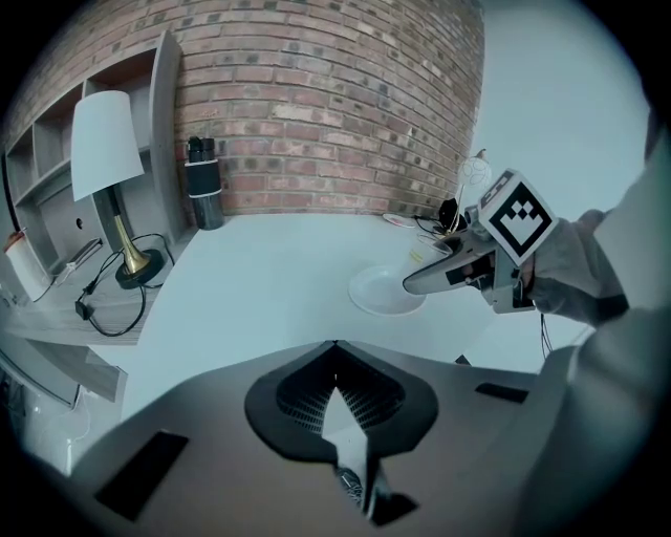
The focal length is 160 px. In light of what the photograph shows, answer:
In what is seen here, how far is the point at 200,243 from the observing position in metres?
0.33

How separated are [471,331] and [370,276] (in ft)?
0.73

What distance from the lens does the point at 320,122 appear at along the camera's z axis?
40.7cm

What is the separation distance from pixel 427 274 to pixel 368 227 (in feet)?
1.35

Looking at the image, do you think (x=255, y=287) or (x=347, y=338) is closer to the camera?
(x=347, y=338)

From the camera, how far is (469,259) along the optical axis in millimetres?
141

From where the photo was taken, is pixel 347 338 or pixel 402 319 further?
pixel 402 319

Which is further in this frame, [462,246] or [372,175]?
[372,175]

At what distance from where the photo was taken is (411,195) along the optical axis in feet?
2.33

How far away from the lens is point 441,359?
0.18 metres

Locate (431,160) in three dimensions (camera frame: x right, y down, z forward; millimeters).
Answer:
(483, -526, 625)

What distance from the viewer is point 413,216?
796mm

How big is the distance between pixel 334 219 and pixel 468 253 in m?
0.47

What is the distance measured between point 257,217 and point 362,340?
1.621 feet

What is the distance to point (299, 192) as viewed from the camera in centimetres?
53.1

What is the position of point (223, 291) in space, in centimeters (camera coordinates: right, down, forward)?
(-18.2, 4.0, 23.0)

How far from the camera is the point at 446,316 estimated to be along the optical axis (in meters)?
0.25

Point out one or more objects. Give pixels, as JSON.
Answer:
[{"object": "brick wall", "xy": [315, 104]}]
